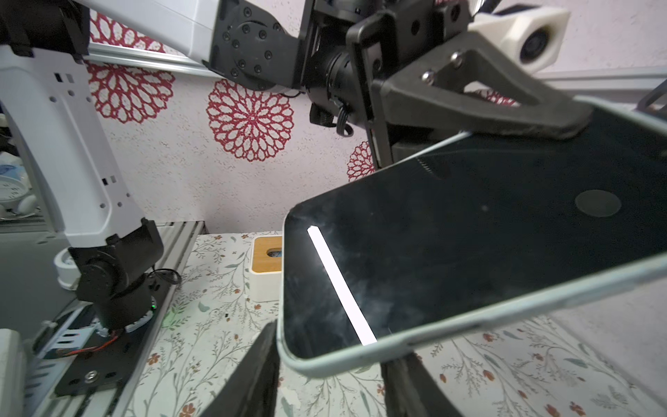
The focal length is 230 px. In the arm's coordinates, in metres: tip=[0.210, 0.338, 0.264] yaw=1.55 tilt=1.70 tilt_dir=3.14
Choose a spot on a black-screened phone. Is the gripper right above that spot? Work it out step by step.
Black-screened phone: at (469, 234)
Going straight down, the gripper lands at: (332, 337)
Offset right in the image ≈ 0.044 m
Offset up in the image ≈ 0.000 m
Image right, in the arm's axes = (cos(yaw), sin(yaw)) = (cos(1.55), sin(1.55)) = (0.021, 1.000)
Image up, in the arm's axes = (-sin(yaw), cos(yaw)) = (-1.000, 0.021)
Move = offset right · image right + offset up · image up = 0.044 · (0.021, 1.000) + 0.000 · (-1.000, 0.021) = (0.001, 0.044) m
New position = tip + move = (0.210, 0.338) + (0.001, 0.044) = (0.211, 0.382) m
Distance to move = √(0.001² + 0.044²) = 0.044 m
Lined up (within 0.02 m)? 0.044 ≥ 0.02, so no
